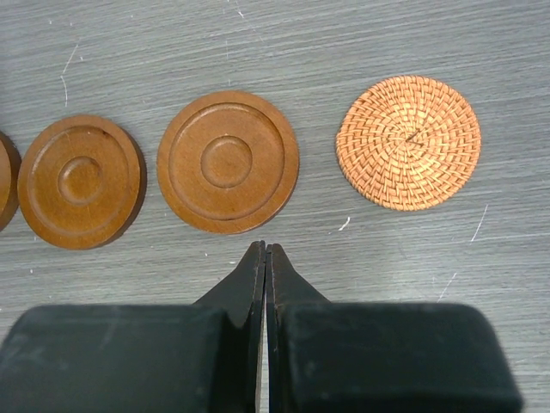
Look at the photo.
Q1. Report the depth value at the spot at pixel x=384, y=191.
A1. 23.8 cm

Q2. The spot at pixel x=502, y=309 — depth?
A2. 22.5 cm

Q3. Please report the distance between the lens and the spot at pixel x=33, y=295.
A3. 27.6 cm

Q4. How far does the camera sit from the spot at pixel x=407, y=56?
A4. 25.1 cm

